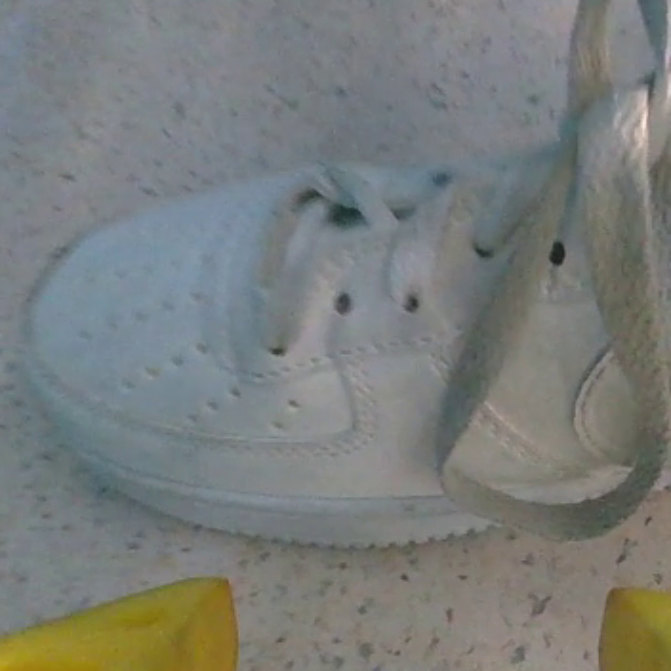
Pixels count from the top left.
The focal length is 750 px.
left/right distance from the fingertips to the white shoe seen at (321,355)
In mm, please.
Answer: Left 18 mm.
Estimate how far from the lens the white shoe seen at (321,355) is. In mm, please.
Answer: 134 mm.
